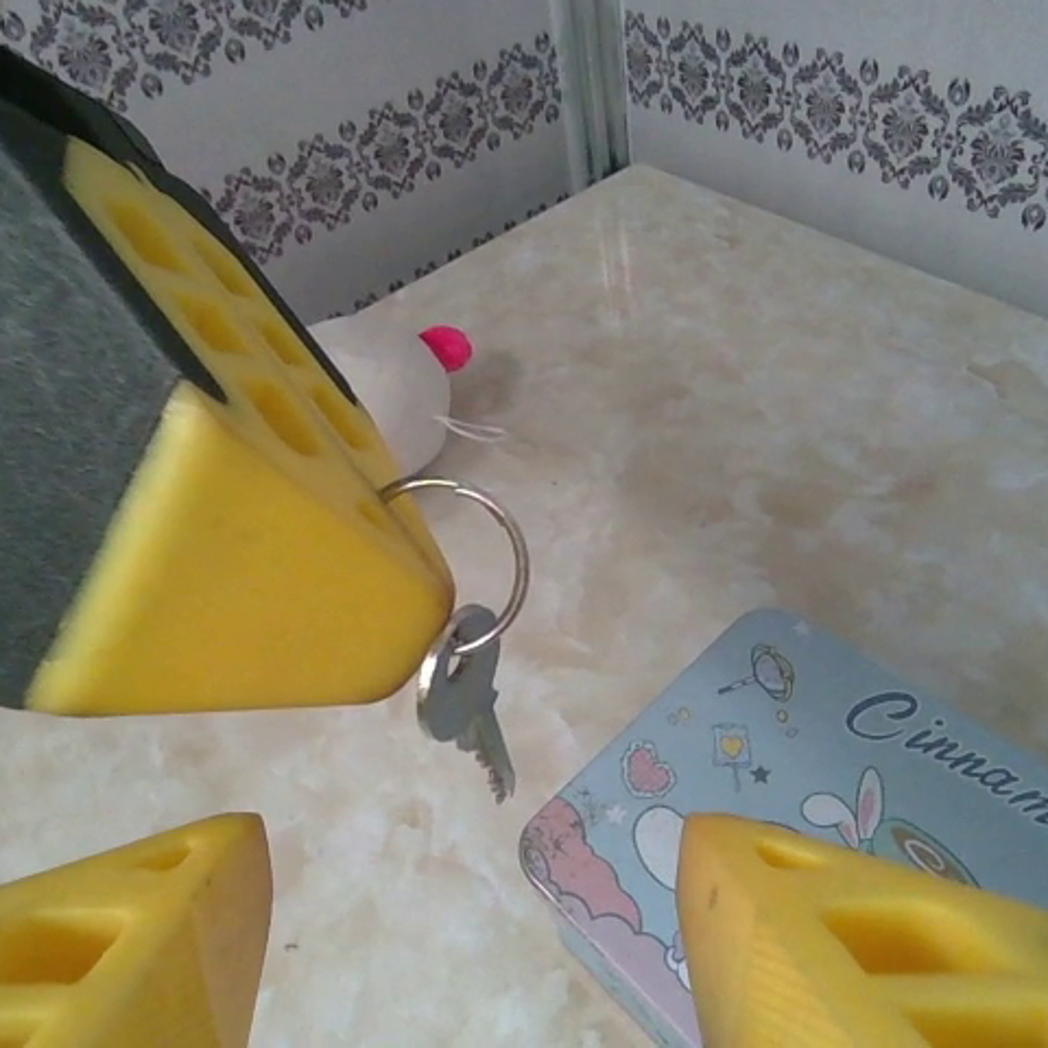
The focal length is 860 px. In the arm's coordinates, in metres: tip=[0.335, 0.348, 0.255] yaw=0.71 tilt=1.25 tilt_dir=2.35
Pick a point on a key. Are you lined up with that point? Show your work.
Key: pixel (472, 704)
Spot straight below the gripper: below the picture
Gap right in the picture ~ 0.000 m
Gap up in the picture ~ 0.018 m
Picture right, in the arm's axes = (cos(yaw), sin(yaw)) = (cos(0.71), sin(0.71)) = (0.758, 0.652)
Picture up, in the arm's axes = (-sin(yaw), cos(yaw)) = (-0.652, 0.758)
Move = gap right * picture right + gap up * picture up = 0.000 * (0.758, 0.652) + 0.018 * (-0.652, 0.758) = (-0.012, 0.014) m
Target = tip + move = (0.335, 0.348) + (-0.012, 0.014) = (0.323, 0.362) m
Distance to move = sqrt((-0.012)**2 + 0.014**2) = 0.018 m
Lined up (within 0.02 m)? 0.018 < 0.02, so yes
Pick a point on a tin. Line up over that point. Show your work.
Tin: pixel (863, 776)
Spot straight below the gripper: below the picture
Gap right in the picture ~ 0.086 m
Gap up in the picture ~ 0.089 m
Picture right, in the arm's axes = (cos(yaw), sin(yaw)) = (cos(0.71), sin(0.71)) = (0.758, 0.652)
Picture up, in the arm's axes = (-sin(yaw), cos(yaw)) = (-0.652, 0.758)
Move = gap right * picture right + gap up * picture up = 0.086 * (0.758, 0.652) + 0.089 * (-0.652, 0.758) = (0.007, 0.124) m
Target = tip + move = (0.335, 0.348) + (0.007, 0.124) = (0.342, 0.472) m
Distance to move = sqrt(0.007**2 + 0.124**2) = 0.124 m
Lined up to begin with (within 0.02 m)? 0.124 >= 0.02, so no
